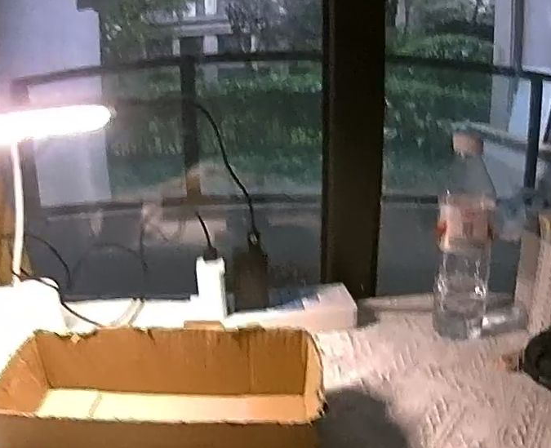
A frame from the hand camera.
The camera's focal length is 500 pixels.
Q: Distance of the lit desk lamp from the lens? [centimetres] Tell me briefly. Write n/a for anything that's not in the picture.
A: Close to 37.5 cm.
Q: Camera-to-open cardboard box at x=154, y=402 range? [centimetres] Tell me briefly. Write n/a for anything that's not in the picture.
A: Around 42.0 cm.
Q: Range to pixel x=297, y=330? [centimetres] Answer in a sentence.
A: It's roughly 42.0 cm from the lens.
